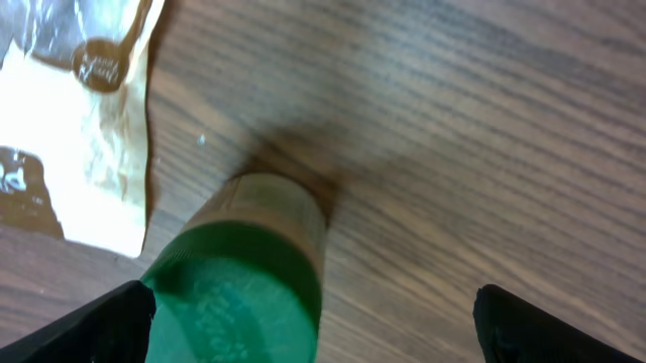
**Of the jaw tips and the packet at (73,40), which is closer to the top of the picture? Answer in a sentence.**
The packet at (73,40) is nearer the top of the picture than the jaw tips.

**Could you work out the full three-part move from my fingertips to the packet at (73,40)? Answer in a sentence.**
That's 0.103 m to the left, 0.068 m up and 0.074 m forward.

